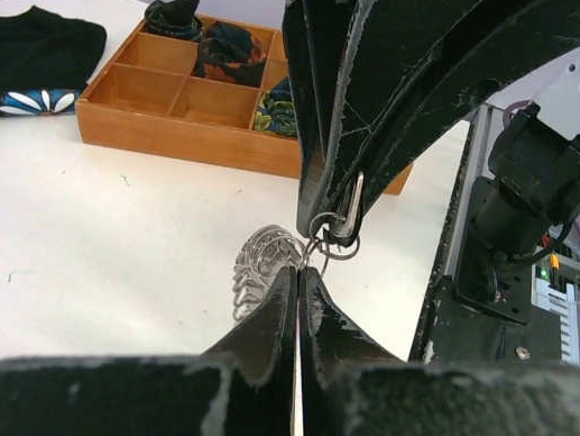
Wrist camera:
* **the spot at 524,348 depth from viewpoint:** 36 centimetres
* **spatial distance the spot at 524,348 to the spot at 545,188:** 13 centimetres
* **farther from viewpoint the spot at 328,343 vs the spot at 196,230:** The spot at 196,230
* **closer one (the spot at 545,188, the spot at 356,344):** The spot at 356,344
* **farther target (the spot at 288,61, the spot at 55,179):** The spot at 55,179
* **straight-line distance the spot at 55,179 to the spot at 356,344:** 42 centimetres
